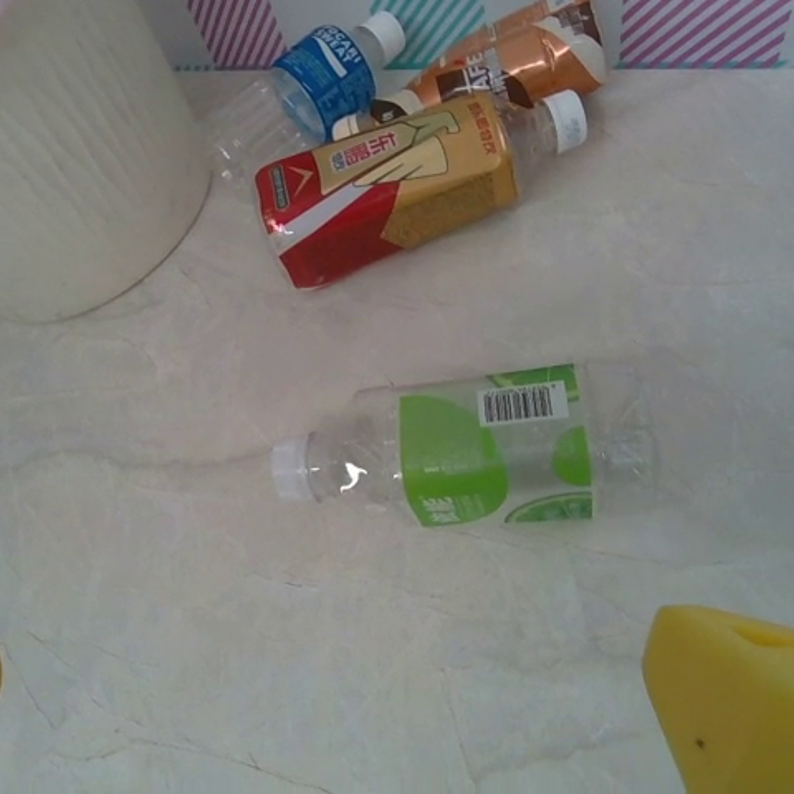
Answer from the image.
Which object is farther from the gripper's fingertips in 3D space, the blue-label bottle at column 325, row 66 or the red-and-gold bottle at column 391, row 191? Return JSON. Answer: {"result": "blue-label bottle"}
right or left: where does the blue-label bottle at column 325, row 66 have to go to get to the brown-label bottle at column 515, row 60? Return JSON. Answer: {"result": "right"}
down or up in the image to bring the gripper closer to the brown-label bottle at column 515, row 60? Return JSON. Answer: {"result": "up"}
